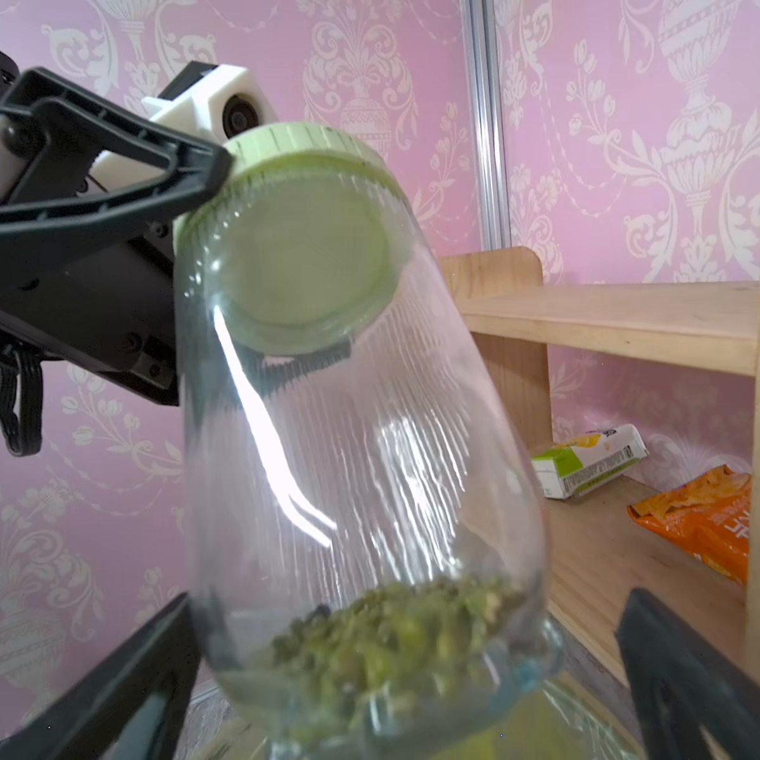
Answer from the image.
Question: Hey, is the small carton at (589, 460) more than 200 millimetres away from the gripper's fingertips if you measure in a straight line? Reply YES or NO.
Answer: YES

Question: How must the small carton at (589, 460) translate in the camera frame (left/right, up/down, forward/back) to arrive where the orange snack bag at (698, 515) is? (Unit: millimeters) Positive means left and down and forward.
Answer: (-39, 20, -121)

